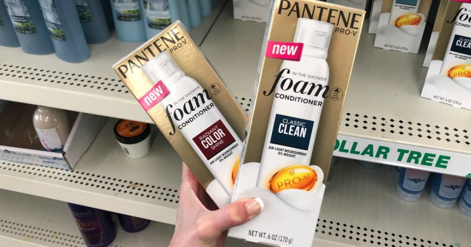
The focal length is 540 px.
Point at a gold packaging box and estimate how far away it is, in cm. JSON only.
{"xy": [193, 70], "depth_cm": 46.3}
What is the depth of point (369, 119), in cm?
54.4
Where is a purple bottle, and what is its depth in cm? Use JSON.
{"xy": [132, 223], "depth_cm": 89.4}
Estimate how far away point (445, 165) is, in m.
0.524
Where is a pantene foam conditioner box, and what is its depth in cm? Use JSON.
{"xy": [188, 106], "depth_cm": 45.9}
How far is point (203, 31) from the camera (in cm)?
68.3
